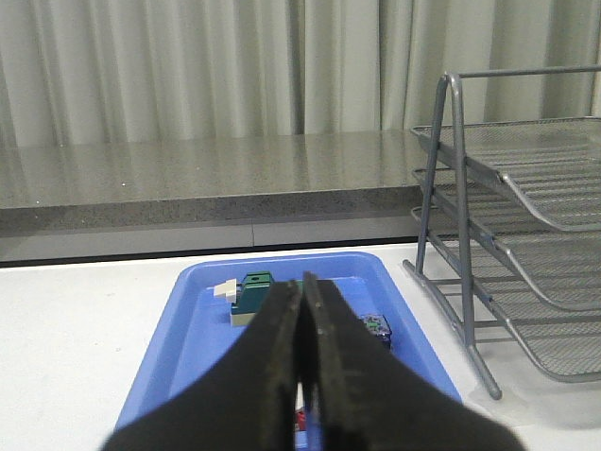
the blue tray at pixel (188, 320) depth (from camera) - 21.1 inches
the spot at pixel (73, 88) vs the spot at pixel (239, 400) nearer - The spot at pixel (239, 400)
the spot at pixel (340, 370) depth value - 3.0 inches
